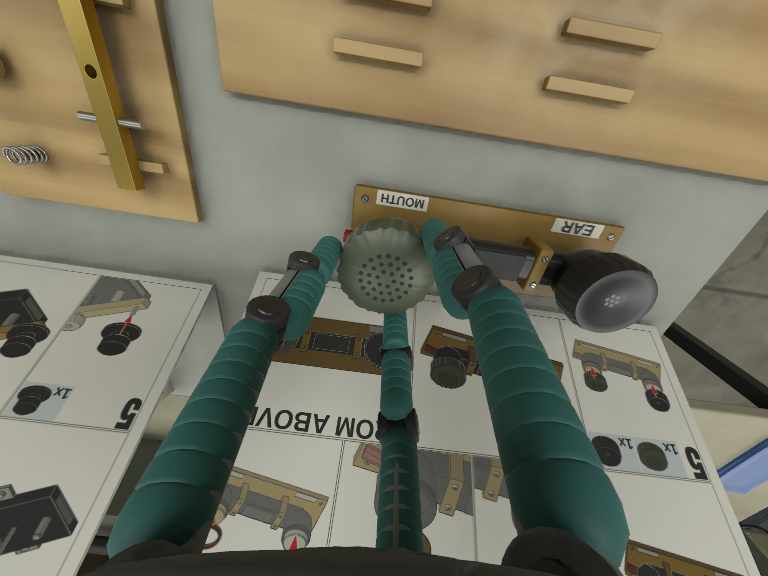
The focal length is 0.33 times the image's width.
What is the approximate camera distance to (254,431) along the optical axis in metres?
0.210

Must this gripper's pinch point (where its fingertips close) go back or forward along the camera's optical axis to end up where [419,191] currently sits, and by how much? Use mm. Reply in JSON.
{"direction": "forward", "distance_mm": 72}

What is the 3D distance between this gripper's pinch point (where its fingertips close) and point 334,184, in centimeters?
11.8

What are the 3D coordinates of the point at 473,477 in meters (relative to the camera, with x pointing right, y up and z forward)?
(0.068, -0.144, 0.210)

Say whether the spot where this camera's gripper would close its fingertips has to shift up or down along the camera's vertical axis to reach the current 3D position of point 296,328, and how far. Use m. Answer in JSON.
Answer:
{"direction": "down", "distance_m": 0.023}

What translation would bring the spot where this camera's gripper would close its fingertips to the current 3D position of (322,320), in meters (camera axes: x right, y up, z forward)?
(-0.059, -0.038, 0.092)

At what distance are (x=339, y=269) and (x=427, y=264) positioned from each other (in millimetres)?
52

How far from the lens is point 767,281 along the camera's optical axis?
47.20 inches

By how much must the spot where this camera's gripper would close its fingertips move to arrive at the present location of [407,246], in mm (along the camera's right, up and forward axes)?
(12, 15, -13)

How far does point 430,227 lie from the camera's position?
149 mm

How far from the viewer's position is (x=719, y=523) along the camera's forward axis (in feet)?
0.695

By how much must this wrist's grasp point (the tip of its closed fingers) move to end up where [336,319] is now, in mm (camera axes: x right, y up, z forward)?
(-46, -37, 94)

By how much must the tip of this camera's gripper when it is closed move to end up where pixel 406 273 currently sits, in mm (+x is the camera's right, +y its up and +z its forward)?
(12, 1, -6)

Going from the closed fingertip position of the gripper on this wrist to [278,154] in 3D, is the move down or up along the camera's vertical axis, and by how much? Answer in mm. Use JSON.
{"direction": "up", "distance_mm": 103}

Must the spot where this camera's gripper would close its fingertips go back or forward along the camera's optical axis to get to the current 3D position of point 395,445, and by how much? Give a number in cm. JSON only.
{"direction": "back", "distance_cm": 5.1}

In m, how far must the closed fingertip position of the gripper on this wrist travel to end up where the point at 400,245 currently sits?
0.023

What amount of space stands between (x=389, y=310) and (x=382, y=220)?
0.185 feet

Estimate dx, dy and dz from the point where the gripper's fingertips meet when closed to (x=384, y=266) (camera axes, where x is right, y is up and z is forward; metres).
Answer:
(-0.001, 0.005, -0.008)

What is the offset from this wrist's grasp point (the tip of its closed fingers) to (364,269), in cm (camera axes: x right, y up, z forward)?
(-1.2, 0.3, -0.7)

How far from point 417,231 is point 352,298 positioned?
0.058m
